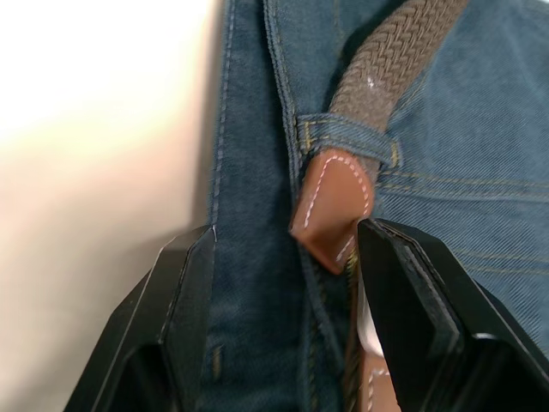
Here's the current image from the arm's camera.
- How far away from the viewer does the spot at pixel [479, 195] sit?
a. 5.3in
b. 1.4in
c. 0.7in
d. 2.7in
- a.
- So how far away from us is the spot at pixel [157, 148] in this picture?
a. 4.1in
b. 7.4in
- a.
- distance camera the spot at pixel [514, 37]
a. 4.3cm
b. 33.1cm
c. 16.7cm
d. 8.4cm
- c.
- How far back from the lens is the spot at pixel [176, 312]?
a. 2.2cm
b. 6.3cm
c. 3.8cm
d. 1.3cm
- b.
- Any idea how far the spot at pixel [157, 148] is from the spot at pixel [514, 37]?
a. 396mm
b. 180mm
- b.
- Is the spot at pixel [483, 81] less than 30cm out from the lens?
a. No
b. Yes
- b.
